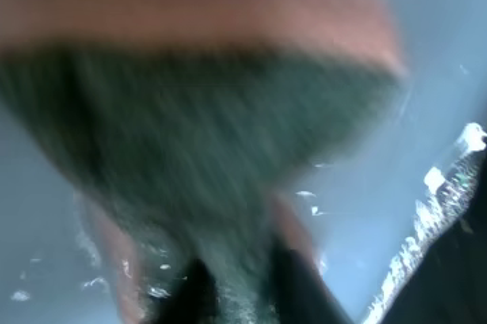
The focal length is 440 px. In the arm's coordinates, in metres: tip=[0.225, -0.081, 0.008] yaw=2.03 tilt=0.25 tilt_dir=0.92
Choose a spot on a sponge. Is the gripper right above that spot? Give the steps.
Sponge: pixel (193, 100)
Going straight down, the gripper lands at: (243, 269)
Error right in the picture ≈ -0.007 m
Error up in the picture ≈ 0.042 m
Picture right, in the arm's axes = (cos(yaw), sin(yaw)) = (cos(2.03), sin(2.03)) = (-0.443, 0.896)
Picture up, in the arm's axes = (-sin(yaw), cos(yaw)) = (-0.896, -0.443)
Move = error right × picture right + error up × picture up = -0.007 × (-0.443, 0.896) + 0.042 × (-0.896, -0.443) = (-0.035, -0.025) m
Goal = tip + move = (0.225, -0.081) + (-0.035, -0.025) = (0.190, -0.106) m
Distance to move = √((-0.035)² + (-0.025)²) = 0.043 m
Lined up (within 0.02 m)? 0.043 ≥ 0.02, so no
